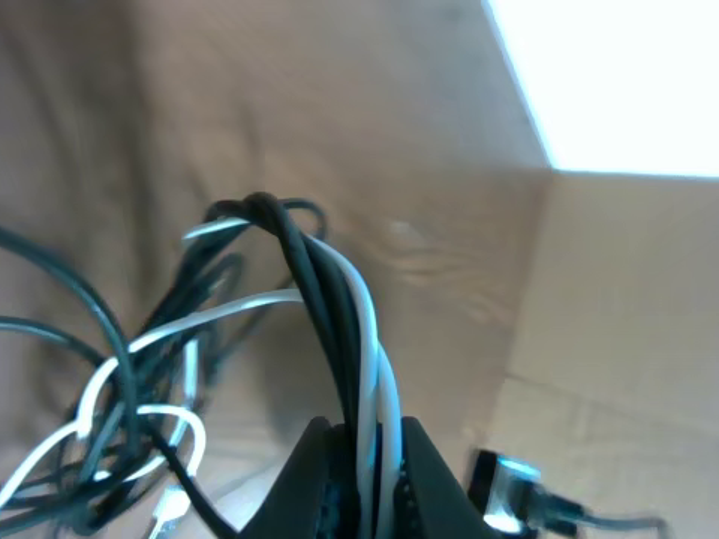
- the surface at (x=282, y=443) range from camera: 0.385 m
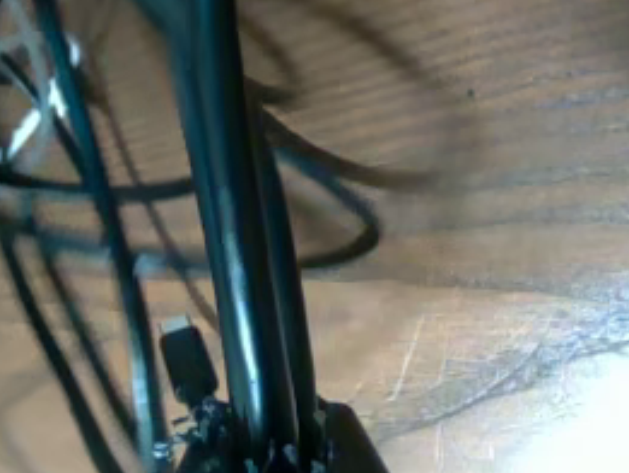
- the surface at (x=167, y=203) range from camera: 0.252 m
